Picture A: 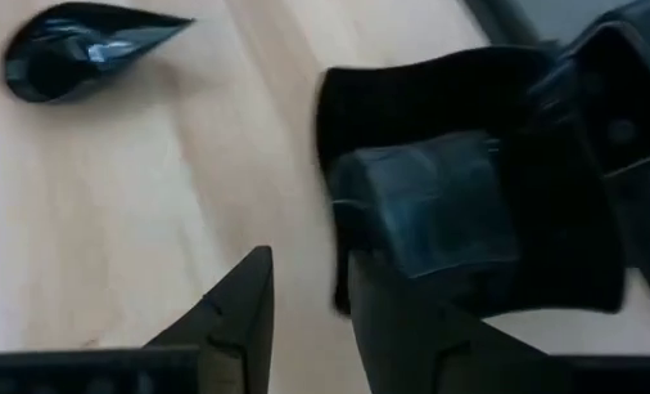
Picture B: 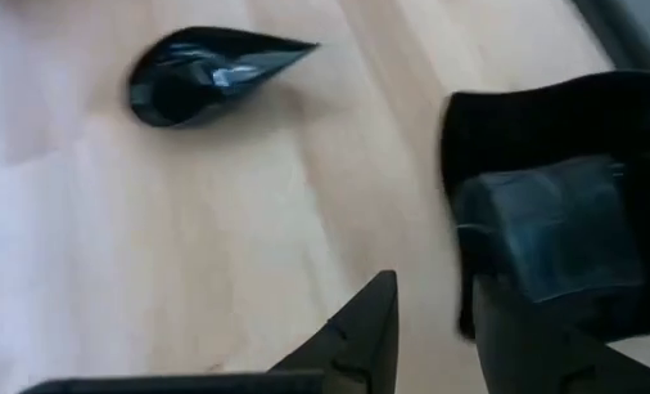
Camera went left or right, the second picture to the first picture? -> right
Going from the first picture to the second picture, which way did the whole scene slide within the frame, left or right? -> right
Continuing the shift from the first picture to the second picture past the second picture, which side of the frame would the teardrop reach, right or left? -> right
